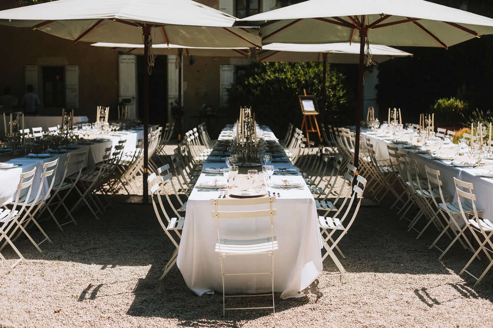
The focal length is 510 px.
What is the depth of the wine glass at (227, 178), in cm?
463.7
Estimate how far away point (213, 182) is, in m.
4.570
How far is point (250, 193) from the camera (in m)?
4.195
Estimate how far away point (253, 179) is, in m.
4.609
